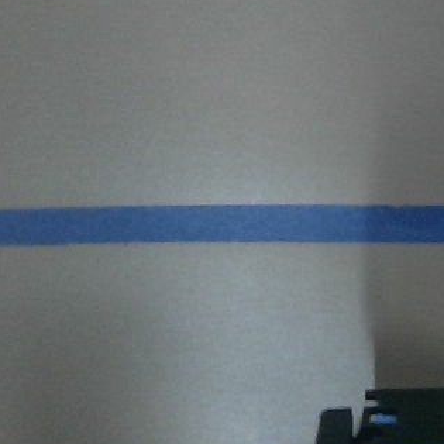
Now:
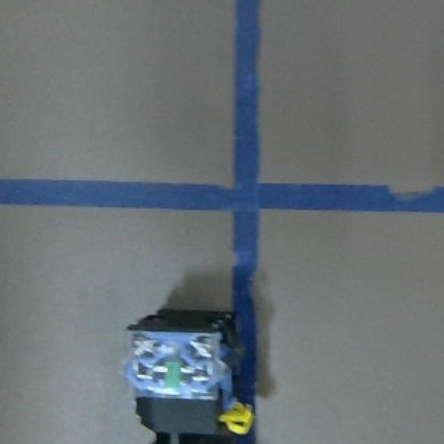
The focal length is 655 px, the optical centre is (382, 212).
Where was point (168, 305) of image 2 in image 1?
[387, 383]
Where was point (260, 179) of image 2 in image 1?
out of view
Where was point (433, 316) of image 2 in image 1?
out of view
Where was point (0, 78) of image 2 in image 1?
[142, 62]
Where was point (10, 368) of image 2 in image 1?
out of view
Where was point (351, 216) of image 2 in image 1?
out of view
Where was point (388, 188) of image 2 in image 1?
out of view
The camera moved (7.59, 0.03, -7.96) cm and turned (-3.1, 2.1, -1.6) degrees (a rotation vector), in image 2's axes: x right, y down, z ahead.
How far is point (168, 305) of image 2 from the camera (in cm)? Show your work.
Match in image 1: (387, 383)
Lens distortion: small
With the camera's turn undone = (387, 383) rotated by (3.1, -2.1, 1.6) degrees = (359, 345)
Shift in x = 359 - 168 = 191 px
Pixels from centre = 359 - 382 = -23 px
Depth = (focal length · move right - pixels from centre · move ahead) / shift = (655 · 7.59 - (-23) · (-7.96)) / 191 = (4971.45 - 183.08) / 191 = 4788.37 / 191 = 25.1 cm
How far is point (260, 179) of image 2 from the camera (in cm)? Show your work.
Match in image 1: out of view, so can't triangulate
Depth by eye ≈ 24.5 cm
